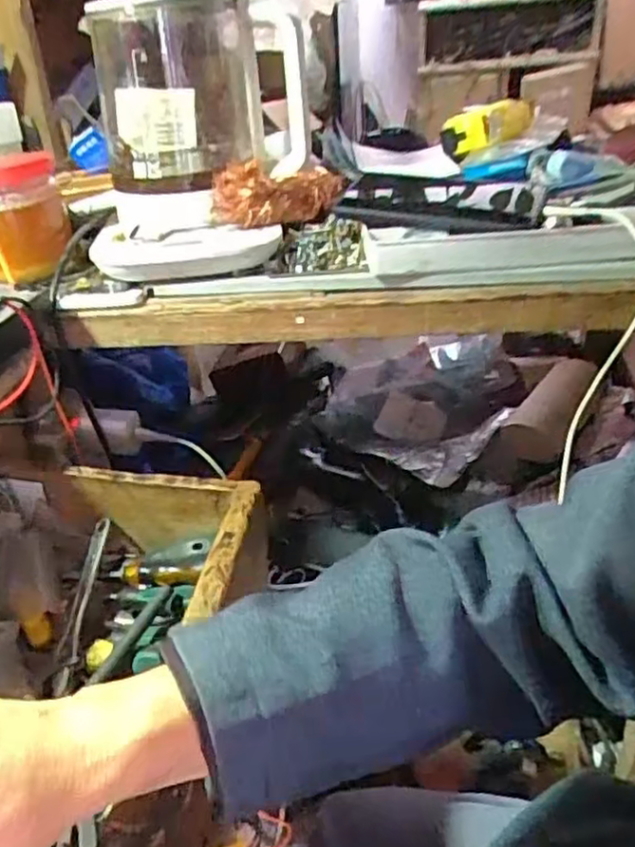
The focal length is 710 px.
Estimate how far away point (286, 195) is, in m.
0.610
